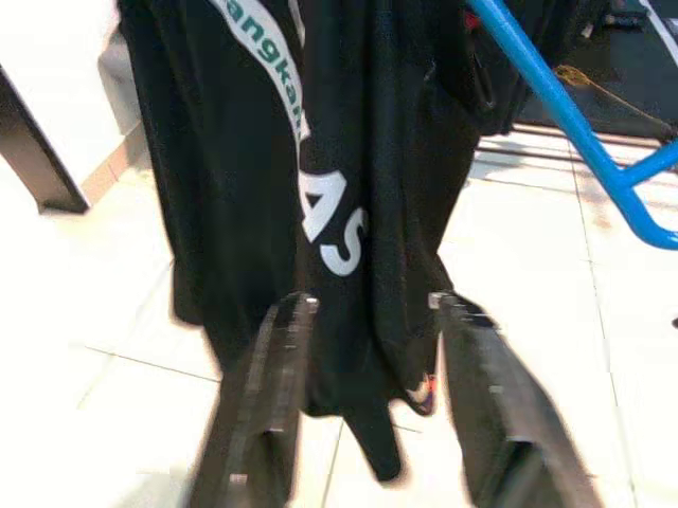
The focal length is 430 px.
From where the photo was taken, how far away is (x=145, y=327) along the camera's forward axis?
3.388ft

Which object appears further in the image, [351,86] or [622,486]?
[622,486]

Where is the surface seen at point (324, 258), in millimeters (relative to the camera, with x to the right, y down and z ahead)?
(-8, 3, 186)

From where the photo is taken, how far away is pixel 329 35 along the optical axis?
0.484ft

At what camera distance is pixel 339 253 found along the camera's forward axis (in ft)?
0.608

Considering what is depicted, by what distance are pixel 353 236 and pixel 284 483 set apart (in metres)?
0.121

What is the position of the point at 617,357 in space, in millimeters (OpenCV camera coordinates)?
(614, 237, 960)

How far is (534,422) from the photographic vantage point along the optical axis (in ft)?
0.227

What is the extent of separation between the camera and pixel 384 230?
18.1 cm

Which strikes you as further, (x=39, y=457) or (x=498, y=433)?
(x=39, y=457)

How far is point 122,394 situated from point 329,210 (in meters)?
0.949

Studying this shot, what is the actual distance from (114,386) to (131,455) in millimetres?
163

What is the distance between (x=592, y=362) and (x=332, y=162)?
1.009 metres

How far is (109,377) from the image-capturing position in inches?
37.41

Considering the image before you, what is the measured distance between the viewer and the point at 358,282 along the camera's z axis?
0.193 metres

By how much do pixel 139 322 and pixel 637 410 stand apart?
1127 mm

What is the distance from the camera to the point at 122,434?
87.8 cm

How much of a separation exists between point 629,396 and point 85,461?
1125mm

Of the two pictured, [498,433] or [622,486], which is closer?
[498,433]

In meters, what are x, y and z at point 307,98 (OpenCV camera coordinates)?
(-0.014, -0.057, 0.160)

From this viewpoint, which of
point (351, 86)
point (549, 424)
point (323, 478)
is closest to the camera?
point (549, 424)

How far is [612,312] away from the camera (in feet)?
3.390

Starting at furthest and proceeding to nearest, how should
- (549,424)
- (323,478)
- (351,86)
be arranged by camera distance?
(323,478), (351,86), (549,424)
